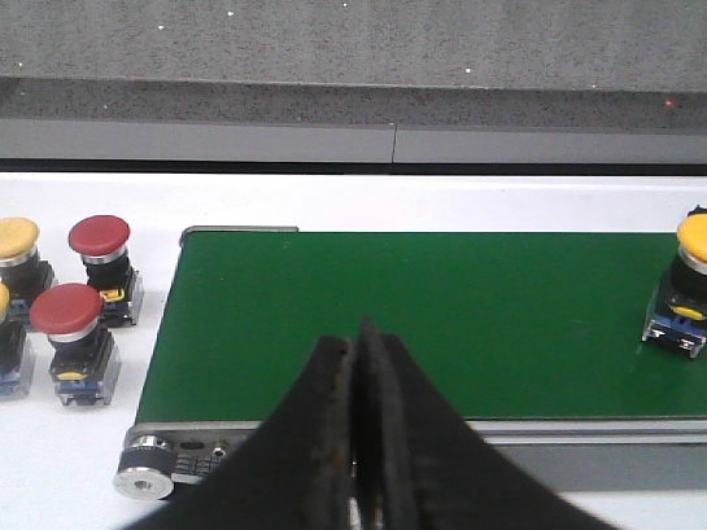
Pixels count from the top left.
<question>how far between the spot at pixel (646, 46) and the spot at pixel (52, 202)
a: 101.0 cm b: 57.6 cm c: 177.1 cm</question>
<answer>b</answer>
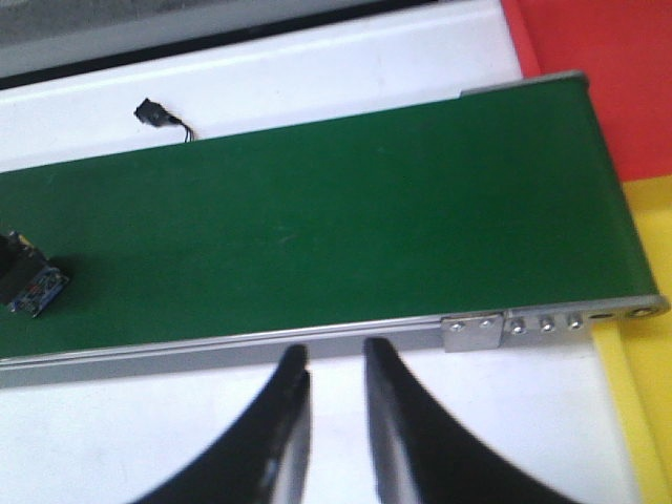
<question>how far between the spot at pixel (77, 424) and the spot at pixel (607, 251)
a: 53.3 cm b: 35.9 cm</question>
<answer>b</answer>
